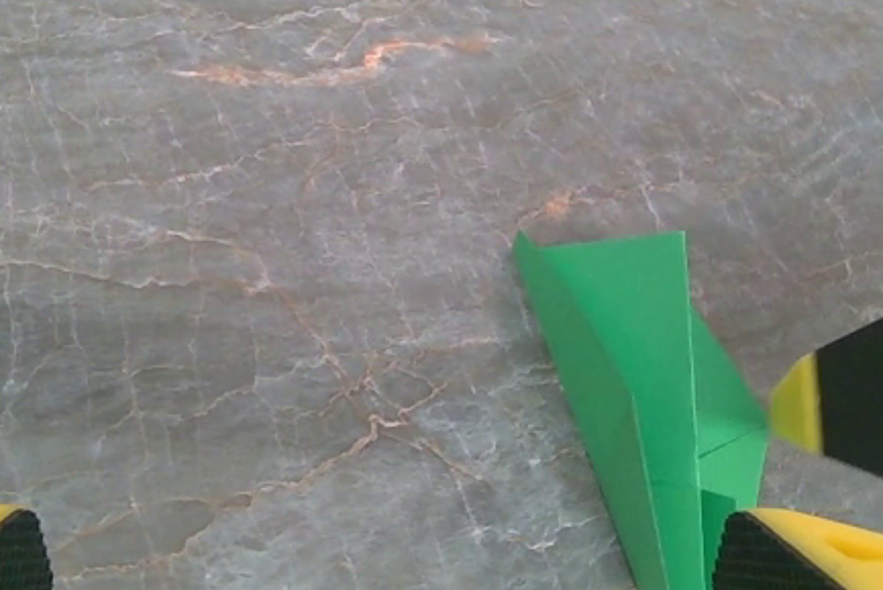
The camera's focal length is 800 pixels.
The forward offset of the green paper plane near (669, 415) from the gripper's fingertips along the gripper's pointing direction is 7.0 inches.
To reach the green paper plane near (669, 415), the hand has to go right.
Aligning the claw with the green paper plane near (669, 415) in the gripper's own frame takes 4.3 inches to the right and 4.6 inches down.
